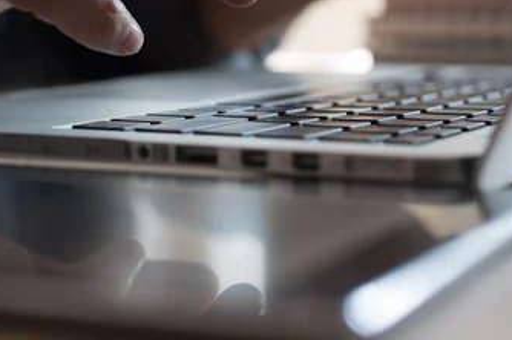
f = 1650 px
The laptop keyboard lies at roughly 0.532 m from the camera.
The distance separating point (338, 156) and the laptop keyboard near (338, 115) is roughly 0.055 m.
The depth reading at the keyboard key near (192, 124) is 0.516 m.
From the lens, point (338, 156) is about 0.478 m away.
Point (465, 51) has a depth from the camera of 0.828 m.
